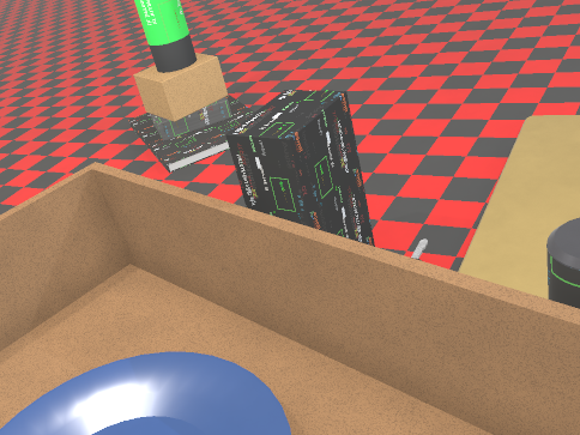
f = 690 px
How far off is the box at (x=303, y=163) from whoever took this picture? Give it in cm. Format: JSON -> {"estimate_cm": 54.8}
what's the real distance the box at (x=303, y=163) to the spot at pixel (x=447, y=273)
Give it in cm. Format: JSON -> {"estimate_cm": 17.3}
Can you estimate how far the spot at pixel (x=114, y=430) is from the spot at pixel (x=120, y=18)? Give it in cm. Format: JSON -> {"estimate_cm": 156.0}
